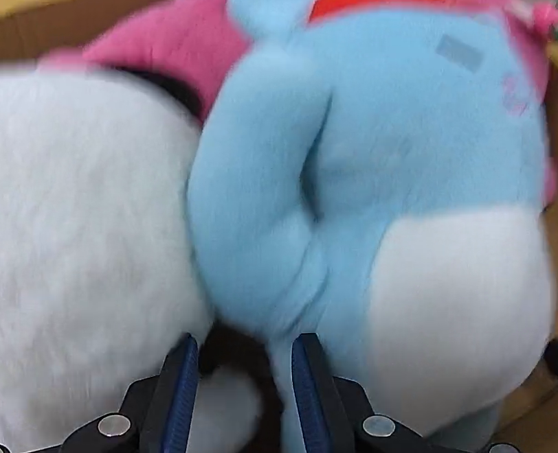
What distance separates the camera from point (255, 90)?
0.115 meters

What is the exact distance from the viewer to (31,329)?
9.1 cm

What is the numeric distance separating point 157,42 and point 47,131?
171 mm

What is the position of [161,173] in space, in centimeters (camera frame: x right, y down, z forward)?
(-3.4, -1.6, 12.1)

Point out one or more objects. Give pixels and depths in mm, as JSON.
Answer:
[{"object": "blue cat plush", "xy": [372, 188], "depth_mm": 127}, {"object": "white plush", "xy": [7, 242], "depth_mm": 91}]

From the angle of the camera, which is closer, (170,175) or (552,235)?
(170,175)

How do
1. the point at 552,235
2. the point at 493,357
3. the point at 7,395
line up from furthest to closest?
the point at 552,235 → the point at 493,357 → the point at 7,395

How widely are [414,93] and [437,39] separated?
2.6 cm

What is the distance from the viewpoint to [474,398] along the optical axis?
0.365ft

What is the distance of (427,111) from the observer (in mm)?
124

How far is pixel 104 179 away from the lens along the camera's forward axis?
0.109m

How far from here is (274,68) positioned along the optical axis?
116 millimetres

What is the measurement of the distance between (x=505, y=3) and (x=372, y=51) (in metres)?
0.193

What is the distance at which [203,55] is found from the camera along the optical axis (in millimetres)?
238

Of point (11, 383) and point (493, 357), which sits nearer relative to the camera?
point (11, 383)

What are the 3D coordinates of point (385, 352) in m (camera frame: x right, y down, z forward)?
(0.029, 0.034, 0.109)

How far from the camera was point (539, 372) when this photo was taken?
0.211 meters

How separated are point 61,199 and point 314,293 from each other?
0.076 meters
